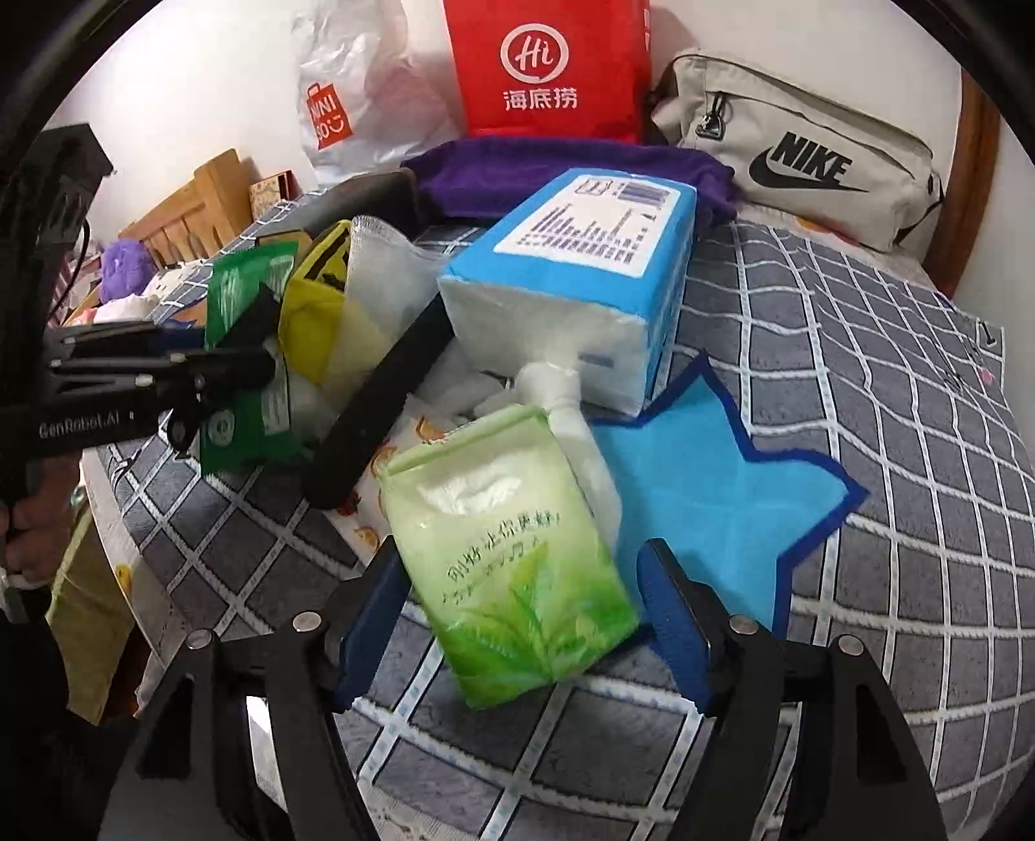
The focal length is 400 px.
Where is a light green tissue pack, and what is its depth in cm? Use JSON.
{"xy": [508, 561], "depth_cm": 9.6}
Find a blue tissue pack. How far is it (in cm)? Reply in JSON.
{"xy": [576, 281], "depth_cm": 13.7}
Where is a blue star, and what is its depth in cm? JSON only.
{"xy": [742, 515], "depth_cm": 12.9}
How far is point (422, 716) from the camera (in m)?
0.101
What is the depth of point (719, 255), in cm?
25.1
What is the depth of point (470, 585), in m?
0.093
